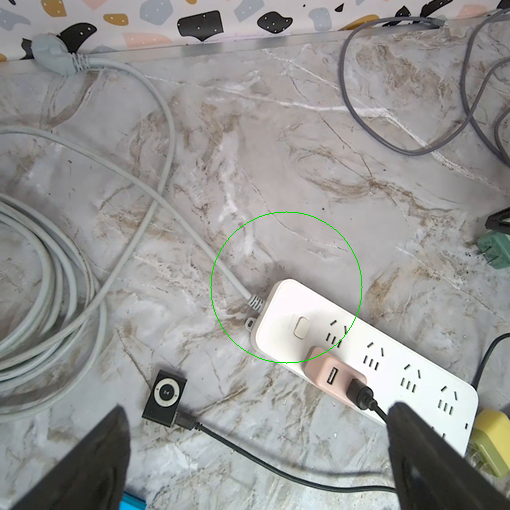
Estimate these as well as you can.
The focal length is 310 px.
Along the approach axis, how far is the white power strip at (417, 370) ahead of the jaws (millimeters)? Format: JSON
{"result_mm": 159}
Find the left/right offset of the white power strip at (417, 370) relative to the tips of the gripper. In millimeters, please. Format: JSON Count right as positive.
{"right_mm": 159}
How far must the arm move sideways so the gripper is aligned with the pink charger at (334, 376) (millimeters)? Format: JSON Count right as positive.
{"right_mm": 62}
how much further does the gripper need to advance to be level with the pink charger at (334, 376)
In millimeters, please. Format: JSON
{"result_mm": 114}
